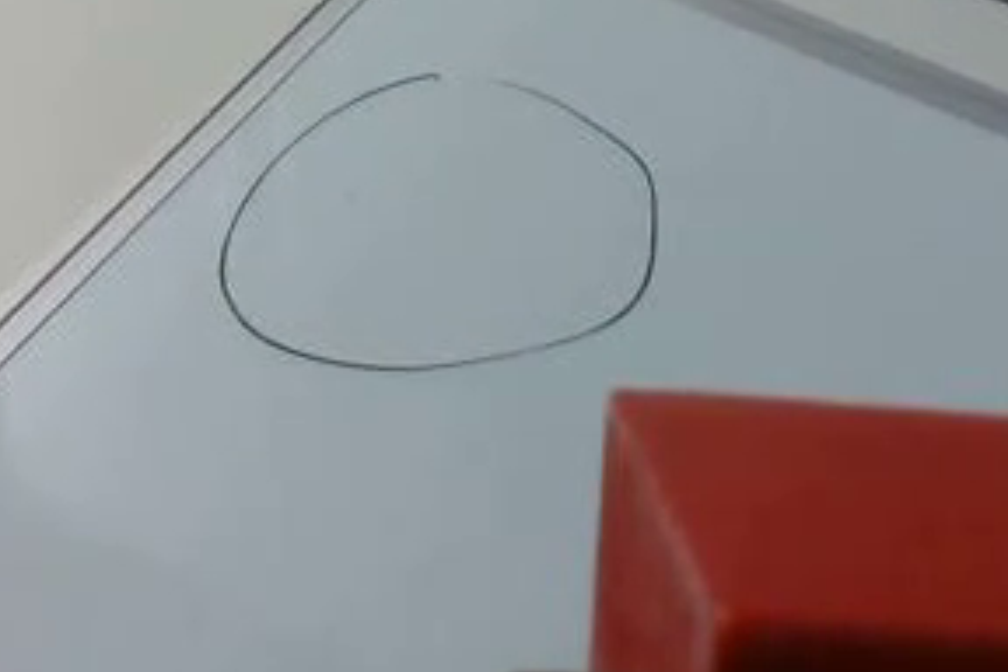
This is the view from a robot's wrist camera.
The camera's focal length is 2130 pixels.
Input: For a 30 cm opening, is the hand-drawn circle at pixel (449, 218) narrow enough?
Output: Yep.
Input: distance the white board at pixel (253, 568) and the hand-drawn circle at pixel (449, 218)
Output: 13.9 cm.
